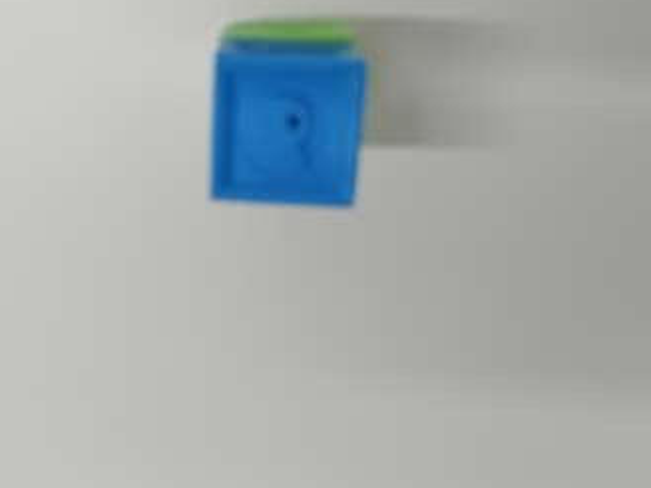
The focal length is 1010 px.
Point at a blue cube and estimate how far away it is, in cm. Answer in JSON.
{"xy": [289, 96], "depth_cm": 35.8}
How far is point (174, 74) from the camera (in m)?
0.459
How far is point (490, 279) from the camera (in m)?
0.485
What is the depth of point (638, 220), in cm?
47.5
